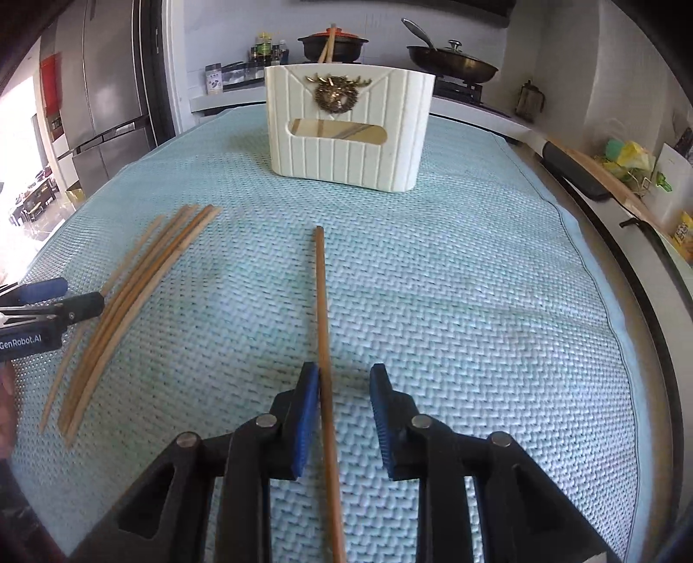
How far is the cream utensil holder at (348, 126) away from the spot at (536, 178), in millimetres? roughly 376 mm
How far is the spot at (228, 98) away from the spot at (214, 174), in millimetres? roughly 586 mm
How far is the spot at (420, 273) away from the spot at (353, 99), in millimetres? roughly 163 mm
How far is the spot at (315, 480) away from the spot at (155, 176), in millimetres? roughly 418 mm
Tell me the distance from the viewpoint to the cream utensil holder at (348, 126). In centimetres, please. It's roughly 21.0 cm from the lens.
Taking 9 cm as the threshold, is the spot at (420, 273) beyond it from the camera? yes
